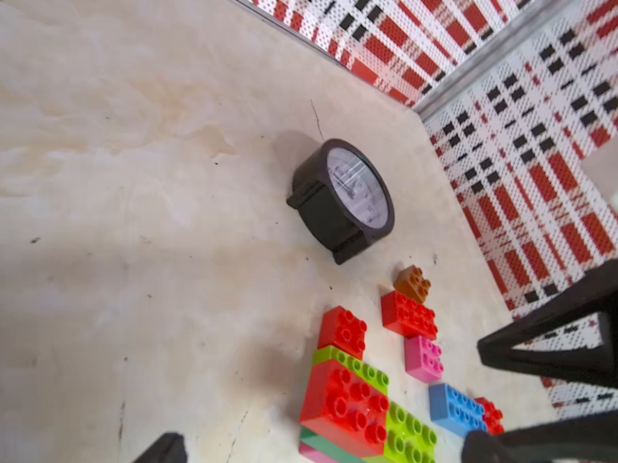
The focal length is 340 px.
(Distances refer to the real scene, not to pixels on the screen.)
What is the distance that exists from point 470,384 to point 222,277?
0.324 metres

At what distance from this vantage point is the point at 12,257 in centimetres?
16.8

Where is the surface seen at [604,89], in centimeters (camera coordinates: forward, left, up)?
(57.3, -49.3, 22.0)

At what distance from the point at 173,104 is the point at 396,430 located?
27.0cm

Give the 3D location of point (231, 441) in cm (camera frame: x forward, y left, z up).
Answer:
(19.2, 4.4, -11.2)

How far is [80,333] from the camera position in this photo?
17.1cm

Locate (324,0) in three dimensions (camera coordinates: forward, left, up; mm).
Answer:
(529, -24, 316)

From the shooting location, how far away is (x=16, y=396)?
5.74 inches

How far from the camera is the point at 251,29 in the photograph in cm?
41.7

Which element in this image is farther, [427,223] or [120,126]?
[427,223]

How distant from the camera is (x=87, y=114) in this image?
22.9 centimetres

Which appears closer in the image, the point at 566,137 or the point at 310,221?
the point at 310,221

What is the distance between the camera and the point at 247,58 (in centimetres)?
38.3

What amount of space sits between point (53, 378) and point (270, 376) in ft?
0.386

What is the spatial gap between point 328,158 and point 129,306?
21.2 centimetres

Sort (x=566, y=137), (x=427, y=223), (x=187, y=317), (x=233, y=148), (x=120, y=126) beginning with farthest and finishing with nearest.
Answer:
(x=566, y=137)
(x=427, y=223)
(x=233, y=148)
(x=120, y=126)
(x=187, y=317)

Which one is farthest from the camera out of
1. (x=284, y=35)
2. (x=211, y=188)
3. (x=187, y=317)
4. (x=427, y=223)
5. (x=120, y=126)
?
(x=427, y=223)

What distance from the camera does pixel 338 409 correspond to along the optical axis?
0.179 m

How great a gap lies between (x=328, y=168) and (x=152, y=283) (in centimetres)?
19.0

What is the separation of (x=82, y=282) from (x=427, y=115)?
0.752 metres

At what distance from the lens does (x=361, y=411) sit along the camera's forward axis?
19.0 centimetres

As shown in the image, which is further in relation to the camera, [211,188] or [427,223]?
[427,223]

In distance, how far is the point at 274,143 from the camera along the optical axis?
0.346 meters
